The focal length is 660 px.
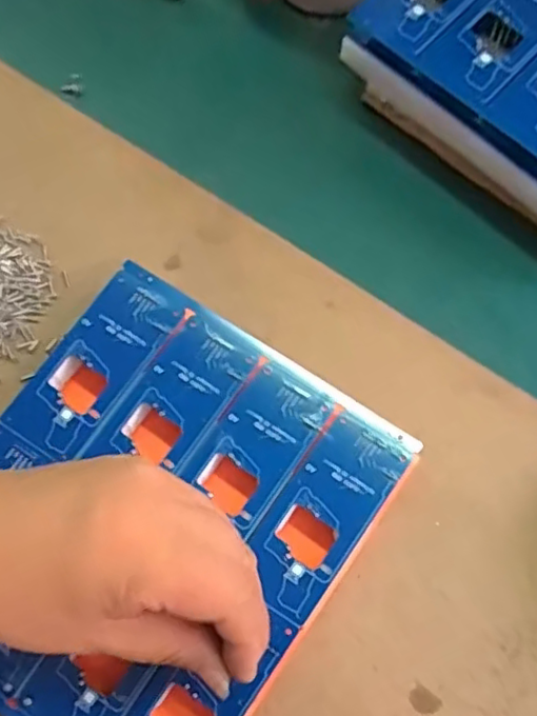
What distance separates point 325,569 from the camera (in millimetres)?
267

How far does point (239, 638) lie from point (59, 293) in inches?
8.23

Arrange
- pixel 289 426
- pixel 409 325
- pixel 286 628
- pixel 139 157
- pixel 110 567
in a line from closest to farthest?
1. pixel 110 567
2. pixel 286 628
3. pixel 289 426
4. pixel 409 325
5. pixel 139 157

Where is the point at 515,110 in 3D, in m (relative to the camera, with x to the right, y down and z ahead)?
(0.114, -0.108, 0.335)

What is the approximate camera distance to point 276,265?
1.148ft

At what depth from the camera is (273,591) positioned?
26.3 centimetres

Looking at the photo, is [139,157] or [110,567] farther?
[139,157]

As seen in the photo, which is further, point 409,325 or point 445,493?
point 409,325

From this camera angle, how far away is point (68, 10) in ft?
1.423

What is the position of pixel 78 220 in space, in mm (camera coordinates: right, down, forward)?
(-94, -62, 356)

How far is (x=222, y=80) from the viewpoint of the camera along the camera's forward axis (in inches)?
15.96

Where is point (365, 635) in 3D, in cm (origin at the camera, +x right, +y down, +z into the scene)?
(4.3, 12.4, 27.4)

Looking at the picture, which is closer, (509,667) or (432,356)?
(509,667)

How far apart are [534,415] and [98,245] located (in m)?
0.228

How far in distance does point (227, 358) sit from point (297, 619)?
120 millimetres

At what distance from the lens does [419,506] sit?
0.969ft

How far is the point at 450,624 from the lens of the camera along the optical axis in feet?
0.899

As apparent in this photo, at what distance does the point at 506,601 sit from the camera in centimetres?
27.7

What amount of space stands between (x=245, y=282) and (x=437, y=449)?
127 mm

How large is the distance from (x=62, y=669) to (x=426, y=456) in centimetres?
18.5

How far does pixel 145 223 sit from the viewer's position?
1.173 ft

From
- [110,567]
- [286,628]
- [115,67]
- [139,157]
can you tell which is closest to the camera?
[110,567]

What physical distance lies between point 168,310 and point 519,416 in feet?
0.558
